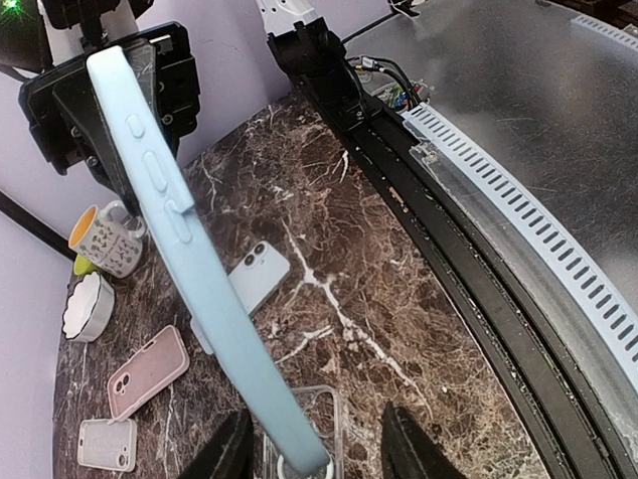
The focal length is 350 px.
> How much distance lies between pixel (506,42) and pixel (491,231), point to point (centimetres)?
35.4 cm
> Tell me if pixel (508,264) is nearer to the camera than 66 cm.
Yes
> Pixel (577,140) closer than 70 cm to the lens?
Yes
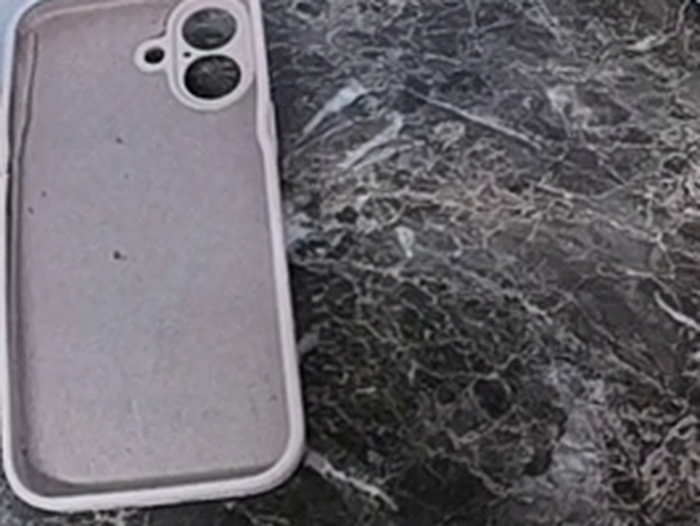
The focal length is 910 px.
> How much distance lies between pixel (524,342) and pixel (165,83), point to point (centimetres)?
12.3 cm
> Tell me if pixel (524,342) is nearer to the camera than 50 cm.
Yes
> Pixel (561,120) closer than 60 cm to the lens?
Yes
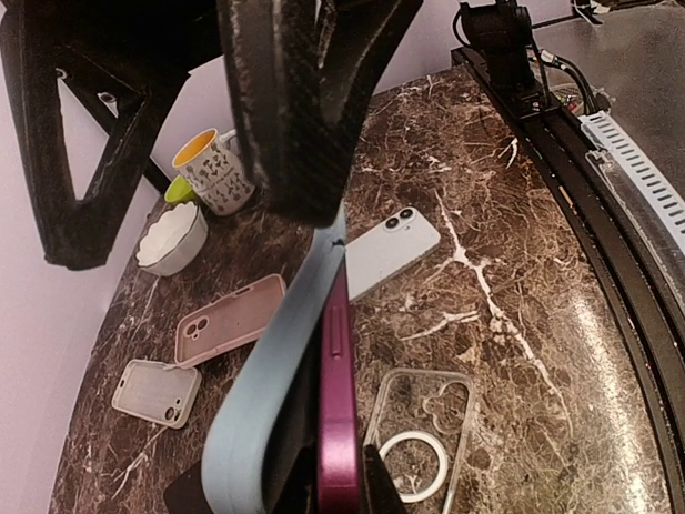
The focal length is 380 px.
> How much distance lies between pixel (162,143) and pixel (291,242), point to point (centimetres)?
54.5 cm
> Tell me if pixel (322,434) is nearer to the camera than 4 cm.
No
> Pixel (291,242) closer than 40 cm to the lens?
No
